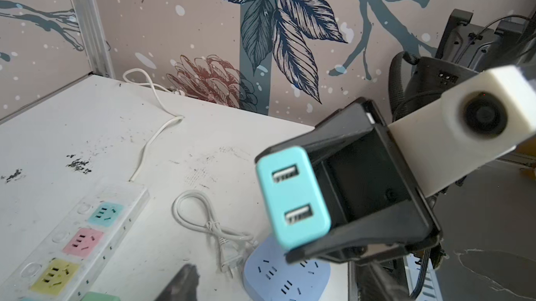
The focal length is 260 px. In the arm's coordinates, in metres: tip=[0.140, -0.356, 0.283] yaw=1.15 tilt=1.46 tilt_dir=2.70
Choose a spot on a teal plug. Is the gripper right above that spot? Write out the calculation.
Teal plug: at (293, 198)
Where the gripper would land: below the image
Offset right in the image ≈ 0.008 m
Offset up in the image ≈ 0.030 m
Image right, in the arm's axes = (cos(yaw), sin(yaw)) = (cos(1.15), sin(1.15)) = (0.408, 0.913)
Image up, in the arm's axes = (-sin(yaw), cos(yaw)) = (-0.913, 0.408)
Move = offset right × image right + offset up × image up = 0.008 × (0.408, 0.913) + 0.030 × (-0.913, 0.408) = (-0.024, 0.020) m
Target = tip + move = (0.140, -0.356) + (-0.024, 0.020) = (0.116, -0.336) m
Length of the move = √((-0.024)² + 0.020²) = 0.031 m
Lined up (within 0.02 m)? 0.031 ≥ 0.02, so no
